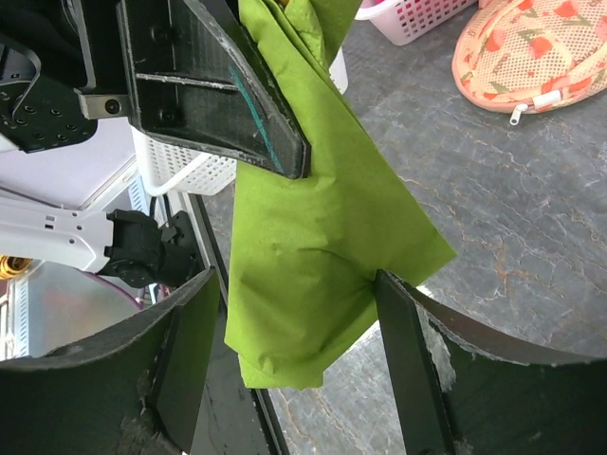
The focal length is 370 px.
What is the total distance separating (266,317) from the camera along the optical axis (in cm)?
14.8

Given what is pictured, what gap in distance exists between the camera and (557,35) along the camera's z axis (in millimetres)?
366

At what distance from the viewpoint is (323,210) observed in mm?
121

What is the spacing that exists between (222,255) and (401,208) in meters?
0.45

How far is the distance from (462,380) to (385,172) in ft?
0.24

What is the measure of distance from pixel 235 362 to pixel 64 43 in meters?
0.39

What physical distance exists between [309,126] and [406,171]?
36.0cm

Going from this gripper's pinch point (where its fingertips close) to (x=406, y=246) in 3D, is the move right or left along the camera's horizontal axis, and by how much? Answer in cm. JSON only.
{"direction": "right", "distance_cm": 4.3}

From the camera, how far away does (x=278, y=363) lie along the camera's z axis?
0.16 meters

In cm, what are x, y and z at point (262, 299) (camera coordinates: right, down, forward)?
(-1.6, 2.8, 14.7)

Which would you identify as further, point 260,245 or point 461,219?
point 461,219

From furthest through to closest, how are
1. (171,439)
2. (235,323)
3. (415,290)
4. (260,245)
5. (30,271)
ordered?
1. (30,271)
2. (235,323)
3. (260,245)
4. (415,290)
5. (171,439)

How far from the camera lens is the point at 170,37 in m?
0.14

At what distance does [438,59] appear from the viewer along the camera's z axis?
47.3cm

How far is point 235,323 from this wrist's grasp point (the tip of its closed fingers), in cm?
3.8

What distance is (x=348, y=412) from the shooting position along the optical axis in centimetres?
39.6

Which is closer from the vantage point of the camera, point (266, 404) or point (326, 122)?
point (326, 122)

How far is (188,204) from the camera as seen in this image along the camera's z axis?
62.6cm

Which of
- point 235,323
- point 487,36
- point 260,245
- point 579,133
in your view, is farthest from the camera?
point 487,36

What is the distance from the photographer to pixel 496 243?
0.38m

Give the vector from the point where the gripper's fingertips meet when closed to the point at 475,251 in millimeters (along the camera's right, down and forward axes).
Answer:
(182, 3, 233)

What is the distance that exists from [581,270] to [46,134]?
44.3cm

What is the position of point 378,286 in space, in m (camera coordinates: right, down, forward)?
(0.030, 0.023, 0.144)

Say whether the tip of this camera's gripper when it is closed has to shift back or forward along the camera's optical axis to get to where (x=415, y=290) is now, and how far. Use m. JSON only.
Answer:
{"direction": "back", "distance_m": 0.031}

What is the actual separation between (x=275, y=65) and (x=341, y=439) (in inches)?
15.47

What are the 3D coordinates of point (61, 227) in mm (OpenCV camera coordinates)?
(-265, 0, 404)
